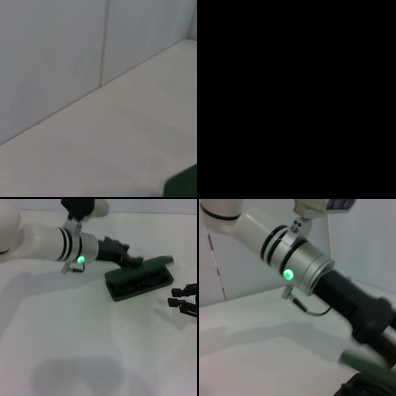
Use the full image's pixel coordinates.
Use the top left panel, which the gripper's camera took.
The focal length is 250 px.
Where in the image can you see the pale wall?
(38, 57)

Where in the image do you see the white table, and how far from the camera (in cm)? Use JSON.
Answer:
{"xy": [138, 131], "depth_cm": 36.9}

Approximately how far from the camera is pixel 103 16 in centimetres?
38.0

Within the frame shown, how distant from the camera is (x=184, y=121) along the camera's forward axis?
39.7 centimetres

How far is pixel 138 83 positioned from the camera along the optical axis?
0.481m

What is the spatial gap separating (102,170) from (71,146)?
5.5 cm

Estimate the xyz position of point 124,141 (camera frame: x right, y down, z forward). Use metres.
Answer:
(0.037, 0.060, 0.349)

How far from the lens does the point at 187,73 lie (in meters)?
0.531

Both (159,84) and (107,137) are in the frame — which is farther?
(159,84)

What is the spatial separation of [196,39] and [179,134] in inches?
16.41

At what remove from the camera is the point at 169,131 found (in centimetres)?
37.5

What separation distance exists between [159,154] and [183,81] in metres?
0.214

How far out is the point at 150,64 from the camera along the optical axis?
1.815 ft

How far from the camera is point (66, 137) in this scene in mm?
349

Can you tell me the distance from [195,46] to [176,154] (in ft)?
1.341

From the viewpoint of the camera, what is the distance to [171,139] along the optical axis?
36.1cm

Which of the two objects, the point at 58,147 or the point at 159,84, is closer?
the point at 58,147

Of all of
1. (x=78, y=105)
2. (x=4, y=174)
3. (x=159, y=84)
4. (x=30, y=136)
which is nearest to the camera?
(x=4, y=174)

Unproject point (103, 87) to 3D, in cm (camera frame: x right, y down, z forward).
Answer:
(1.0, -2.0, 45.7)
